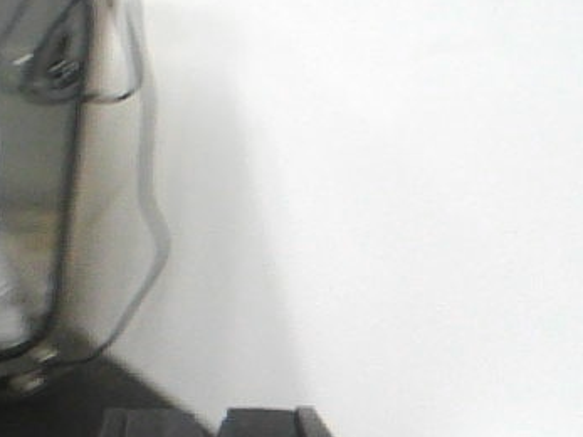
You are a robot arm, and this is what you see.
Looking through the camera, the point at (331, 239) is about 933 mm away.
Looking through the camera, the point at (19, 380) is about 1071 mm away.
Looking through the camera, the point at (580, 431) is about 744 mm away.
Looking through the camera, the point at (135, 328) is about 1194 mm away.
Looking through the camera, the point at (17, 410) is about 1023 mm away.
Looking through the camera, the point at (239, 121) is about 1025 mm away.
